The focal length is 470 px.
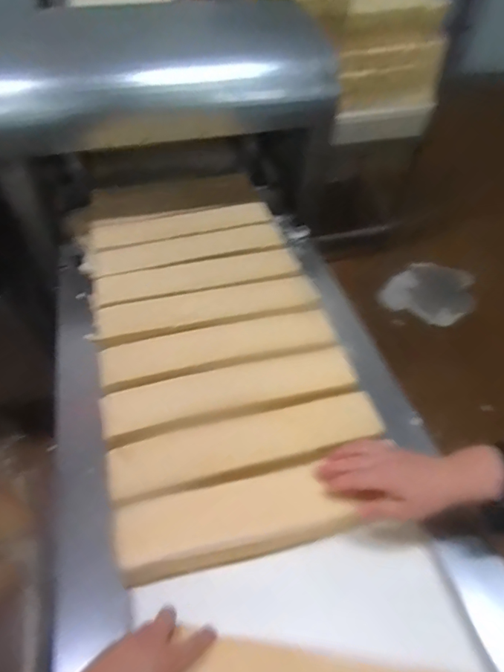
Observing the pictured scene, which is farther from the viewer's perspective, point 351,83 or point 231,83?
point 351,83

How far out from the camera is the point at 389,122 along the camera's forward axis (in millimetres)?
1783

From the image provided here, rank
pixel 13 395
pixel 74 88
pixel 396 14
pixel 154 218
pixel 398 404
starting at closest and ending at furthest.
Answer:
1. pixel 398 404
2. pixel 74 88
3. pixel 154 218
4. pixel 396 14
5. pixel 13 395

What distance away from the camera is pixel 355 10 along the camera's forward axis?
4.740 ft

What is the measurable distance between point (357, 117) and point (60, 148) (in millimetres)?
1195

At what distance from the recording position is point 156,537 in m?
0.57

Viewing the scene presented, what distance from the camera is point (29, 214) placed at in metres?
1.30

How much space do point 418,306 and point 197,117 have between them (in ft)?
5.07

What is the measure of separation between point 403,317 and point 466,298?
0.28m

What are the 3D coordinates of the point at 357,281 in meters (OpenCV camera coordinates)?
(0.536, -0.276, 2.402)

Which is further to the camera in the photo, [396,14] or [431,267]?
[431,267]

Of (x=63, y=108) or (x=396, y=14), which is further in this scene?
(x=396, y=14)

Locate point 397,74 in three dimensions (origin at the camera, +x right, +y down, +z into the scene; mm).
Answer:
(503, -905, 1645)

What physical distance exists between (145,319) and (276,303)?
0.23 m

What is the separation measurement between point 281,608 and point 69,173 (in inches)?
42.83

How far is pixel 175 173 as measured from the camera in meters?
1.16

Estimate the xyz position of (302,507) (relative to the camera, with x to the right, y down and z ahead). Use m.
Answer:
(0.063, 0.215, 0.595)

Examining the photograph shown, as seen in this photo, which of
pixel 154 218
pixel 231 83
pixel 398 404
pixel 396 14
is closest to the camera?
pixel 398 404

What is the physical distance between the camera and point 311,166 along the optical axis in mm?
1071

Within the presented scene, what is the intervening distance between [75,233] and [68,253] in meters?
0.06

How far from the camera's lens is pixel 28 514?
4.771 ft

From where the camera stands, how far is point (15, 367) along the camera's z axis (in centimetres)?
174.3

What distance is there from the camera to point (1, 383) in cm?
176.0
